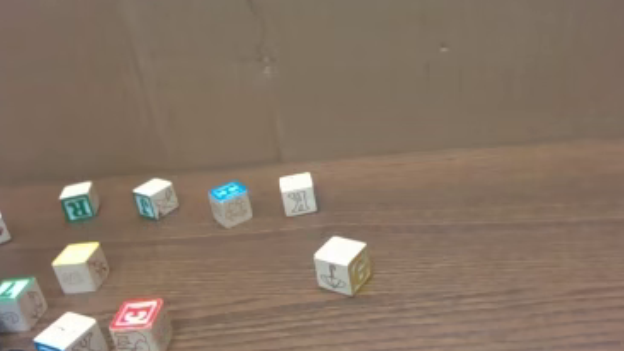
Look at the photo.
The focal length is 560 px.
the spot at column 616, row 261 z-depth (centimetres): 38.8
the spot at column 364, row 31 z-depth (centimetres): 57.3
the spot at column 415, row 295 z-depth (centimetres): 39.2
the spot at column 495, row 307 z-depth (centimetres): 36.7
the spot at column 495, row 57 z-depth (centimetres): 56.3
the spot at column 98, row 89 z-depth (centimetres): 65.9
